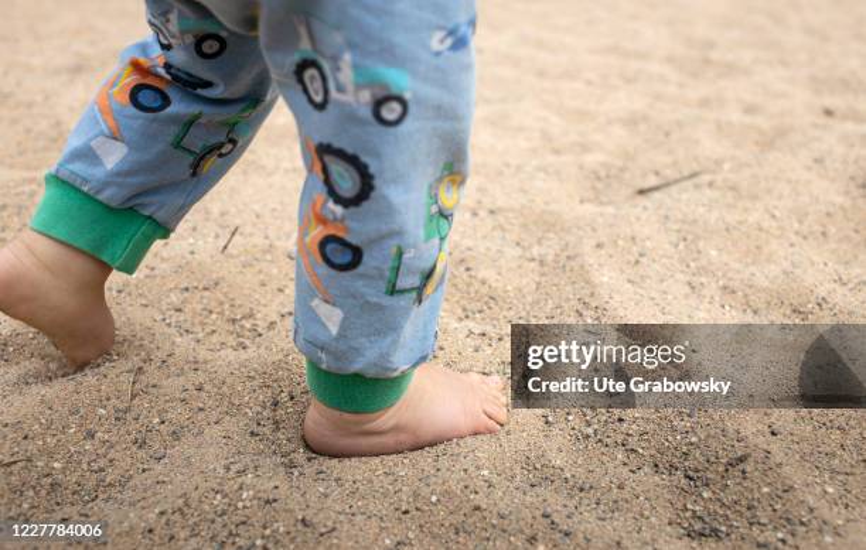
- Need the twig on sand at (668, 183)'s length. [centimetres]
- About 6.1 centimetres
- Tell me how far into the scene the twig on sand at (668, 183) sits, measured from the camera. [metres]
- About 1.089 metres
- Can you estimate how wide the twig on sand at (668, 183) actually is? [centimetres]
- About 0.4 centimetres
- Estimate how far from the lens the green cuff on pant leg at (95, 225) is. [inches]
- About 30.1 inches
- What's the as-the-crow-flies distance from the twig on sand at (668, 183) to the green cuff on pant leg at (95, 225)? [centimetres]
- About 53.4 centimetres
